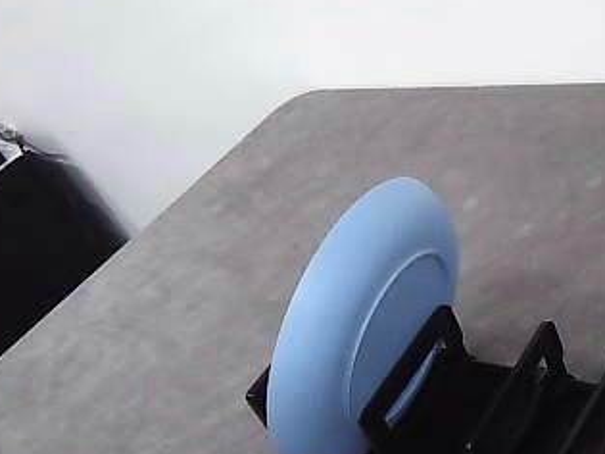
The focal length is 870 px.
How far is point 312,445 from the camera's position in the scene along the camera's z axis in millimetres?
511

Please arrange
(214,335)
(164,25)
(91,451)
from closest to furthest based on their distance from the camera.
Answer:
(91,451) < (214,335) < (164,25)

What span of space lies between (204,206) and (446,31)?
34.3 cm

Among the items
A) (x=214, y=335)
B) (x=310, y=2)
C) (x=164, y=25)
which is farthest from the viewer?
(x=164, y=25)

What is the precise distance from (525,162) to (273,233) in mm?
272

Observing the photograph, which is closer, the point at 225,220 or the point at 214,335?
the point at 214,335

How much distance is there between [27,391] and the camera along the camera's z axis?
2.896 ft

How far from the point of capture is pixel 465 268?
723 mm

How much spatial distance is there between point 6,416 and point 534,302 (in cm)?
52.3

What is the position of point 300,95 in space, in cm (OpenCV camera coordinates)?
(-0.2, -17.5, 117.8)

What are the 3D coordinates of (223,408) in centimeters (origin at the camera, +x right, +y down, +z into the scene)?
(-6.5, 15.1, 72.1)

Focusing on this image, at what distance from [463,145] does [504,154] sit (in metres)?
0.061

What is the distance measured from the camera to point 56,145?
173.6cm

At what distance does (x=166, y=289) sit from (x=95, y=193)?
0.891 metres

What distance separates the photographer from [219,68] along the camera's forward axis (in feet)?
4.033

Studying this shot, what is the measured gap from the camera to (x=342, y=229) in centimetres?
48.7

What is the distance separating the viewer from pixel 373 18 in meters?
0.996

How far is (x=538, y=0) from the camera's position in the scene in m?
0.844

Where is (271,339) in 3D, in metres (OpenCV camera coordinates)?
(-0.027, 0.100, 0.769)

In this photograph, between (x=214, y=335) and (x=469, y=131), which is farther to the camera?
(x=469, y=131)

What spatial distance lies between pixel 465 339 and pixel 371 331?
0.175m

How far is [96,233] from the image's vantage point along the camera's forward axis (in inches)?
74.98

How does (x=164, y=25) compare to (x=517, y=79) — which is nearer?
(x=517, y=79)
